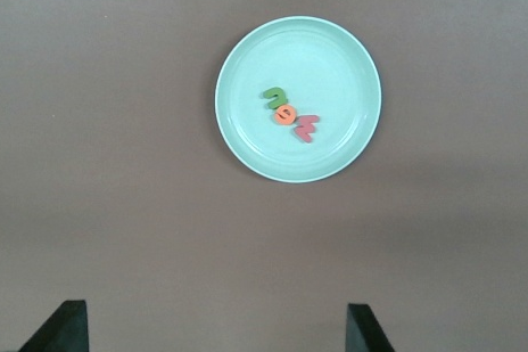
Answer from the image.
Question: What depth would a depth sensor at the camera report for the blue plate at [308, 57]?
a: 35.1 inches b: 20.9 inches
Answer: b

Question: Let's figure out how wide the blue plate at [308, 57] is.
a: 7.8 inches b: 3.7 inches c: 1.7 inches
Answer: a

